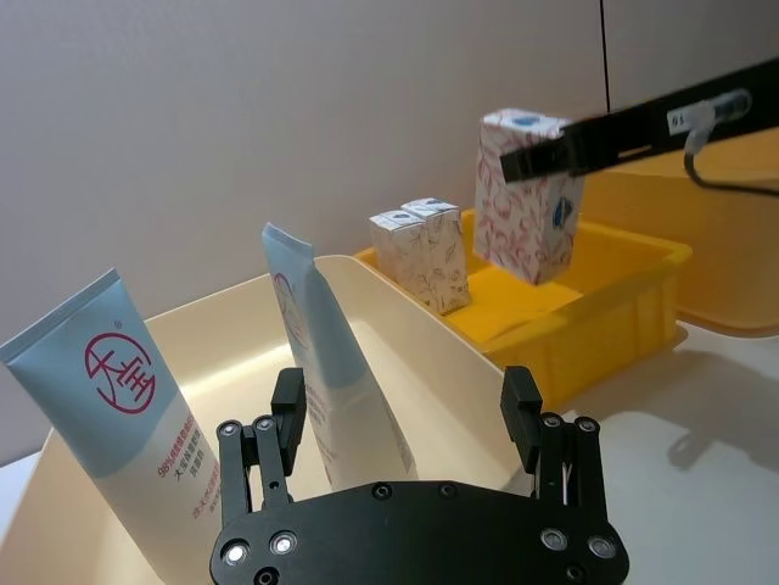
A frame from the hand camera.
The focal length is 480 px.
Before I pick it up, is the red round logo at 117,362 wider than 0.07 m? Reply YES or NO.
NO
Measure how far the small yellow bin at 577,328 and the tube at 88,362 are from each other. Reply in plain English.
About 0.263 m.
